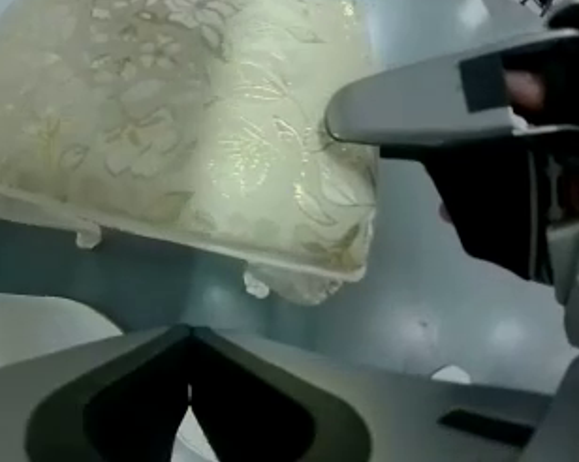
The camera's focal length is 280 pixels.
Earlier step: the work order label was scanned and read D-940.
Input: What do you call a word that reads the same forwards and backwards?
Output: A word that reads the same both ways is called a palindrome.
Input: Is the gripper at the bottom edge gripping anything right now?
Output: No, nothing visible
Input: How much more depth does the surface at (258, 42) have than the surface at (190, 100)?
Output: 0.025 metres
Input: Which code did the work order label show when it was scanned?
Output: The work order label read D-940.
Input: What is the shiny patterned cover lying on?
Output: A table-like surface
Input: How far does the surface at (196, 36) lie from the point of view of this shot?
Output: 0.149 metres
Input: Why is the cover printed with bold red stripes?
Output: It isn't; it has a pale floral pattern.
